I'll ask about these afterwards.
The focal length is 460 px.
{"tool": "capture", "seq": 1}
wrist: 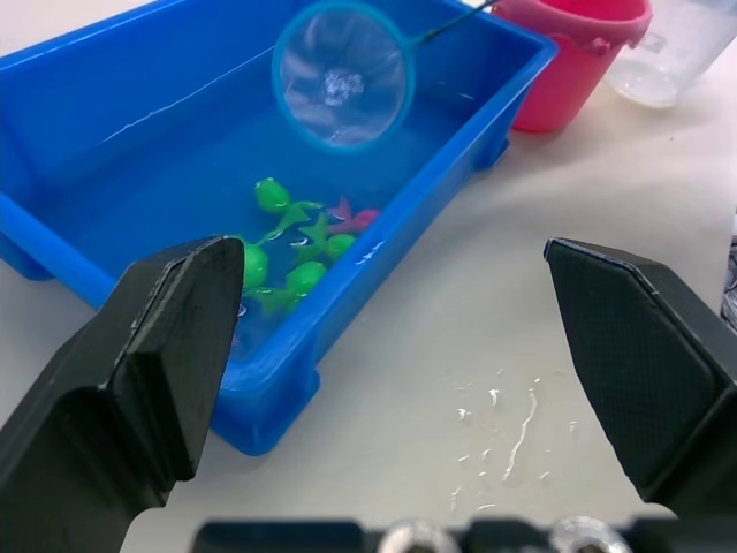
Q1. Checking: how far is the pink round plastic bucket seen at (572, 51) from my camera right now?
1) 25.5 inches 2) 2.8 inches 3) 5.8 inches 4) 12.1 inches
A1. 4

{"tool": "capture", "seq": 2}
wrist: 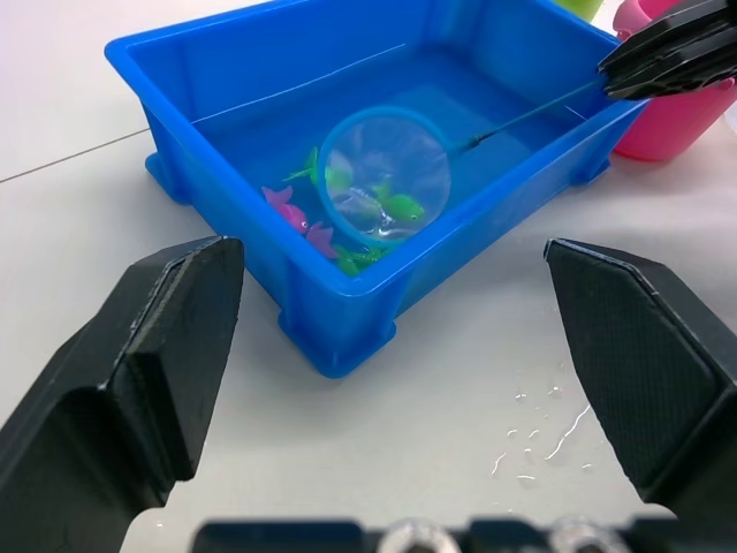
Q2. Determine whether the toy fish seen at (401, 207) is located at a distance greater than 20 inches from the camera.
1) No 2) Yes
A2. 1

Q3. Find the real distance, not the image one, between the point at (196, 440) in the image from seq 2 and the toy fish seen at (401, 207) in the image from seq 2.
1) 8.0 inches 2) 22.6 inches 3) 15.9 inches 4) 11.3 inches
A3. 1

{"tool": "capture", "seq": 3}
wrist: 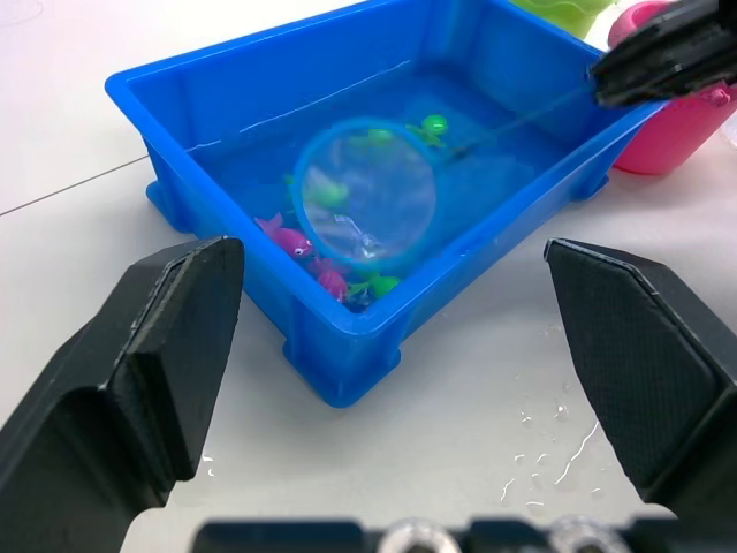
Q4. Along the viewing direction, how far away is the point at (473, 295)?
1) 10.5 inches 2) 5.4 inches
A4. 1

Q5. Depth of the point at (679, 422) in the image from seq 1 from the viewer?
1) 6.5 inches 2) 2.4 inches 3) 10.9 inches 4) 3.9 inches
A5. 2

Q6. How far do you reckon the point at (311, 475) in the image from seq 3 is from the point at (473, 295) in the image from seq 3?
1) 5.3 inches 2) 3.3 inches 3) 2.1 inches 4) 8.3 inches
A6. 1

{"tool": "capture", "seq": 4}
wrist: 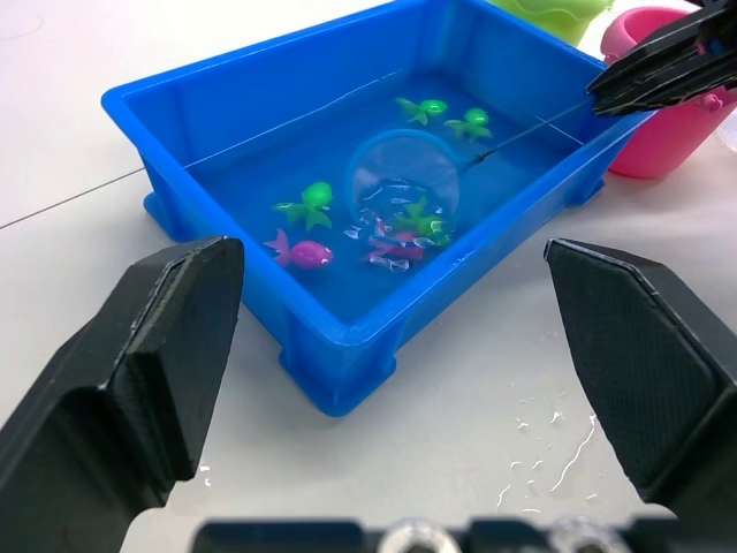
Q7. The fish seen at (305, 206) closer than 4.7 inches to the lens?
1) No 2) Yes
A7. 1

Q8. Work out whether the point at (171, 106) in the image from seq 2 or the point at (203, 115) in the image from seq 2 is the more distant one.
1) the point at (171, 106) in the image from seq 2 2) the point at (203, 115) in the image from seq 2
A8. 2

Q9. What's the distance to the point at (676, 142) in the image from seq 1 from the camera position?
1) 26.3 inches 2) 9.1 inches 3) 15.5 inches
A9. 3

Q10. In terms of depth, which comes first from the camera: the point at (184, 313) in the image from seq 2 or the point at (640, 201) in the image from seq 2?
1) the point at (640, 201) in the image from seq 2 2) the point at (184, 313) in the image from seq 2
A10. 2

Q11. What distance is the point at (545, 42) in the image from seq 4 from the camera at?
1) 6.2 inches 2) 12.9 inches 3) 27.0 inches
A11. 2

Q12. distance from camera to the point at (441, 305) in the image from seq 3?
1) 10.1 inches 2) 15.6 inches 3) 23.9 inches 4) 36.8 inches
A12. 1

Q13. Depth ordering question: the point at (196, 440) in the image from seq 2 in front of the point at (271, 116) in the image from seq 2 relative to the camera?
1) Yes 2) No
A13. 1

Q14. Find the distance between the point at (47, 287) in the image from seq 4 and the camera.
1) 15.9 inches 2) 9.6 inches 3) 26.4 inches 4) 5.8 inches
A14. 2

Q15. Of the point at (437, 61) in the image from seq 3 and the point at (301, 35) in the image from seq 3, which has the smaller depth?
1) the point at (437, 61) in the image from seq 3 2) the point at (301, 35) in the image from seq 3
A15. 2

